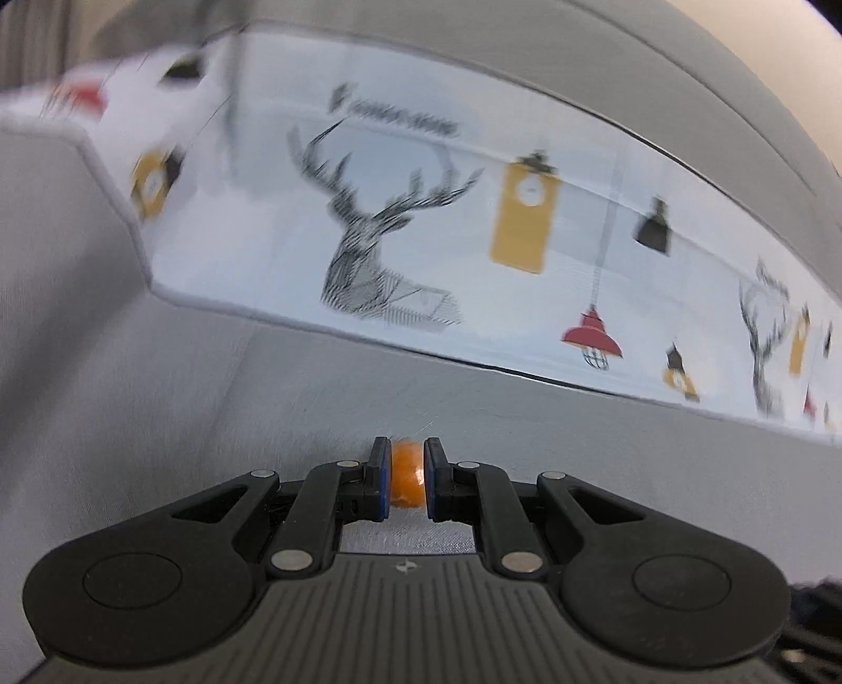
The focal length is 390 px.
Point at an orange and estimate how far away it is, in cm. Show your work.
Pixel: (408, 484)
Edge pixels: (408, 440), (408, 508)
Apparent size = 508 − 440 = 68 px
Actual size ≈ 4.0 cm
Depth = focal length × actual size / apparent size = 390 × 4.0 / 68 = 22.9 cm
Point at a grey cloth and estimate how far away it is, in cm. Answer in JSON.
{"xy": [211, 395], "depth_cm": 23.6}
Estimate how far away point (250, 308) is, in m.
0.301
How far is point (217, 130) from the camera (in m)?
0.315
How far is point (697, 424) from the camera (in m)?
0.352
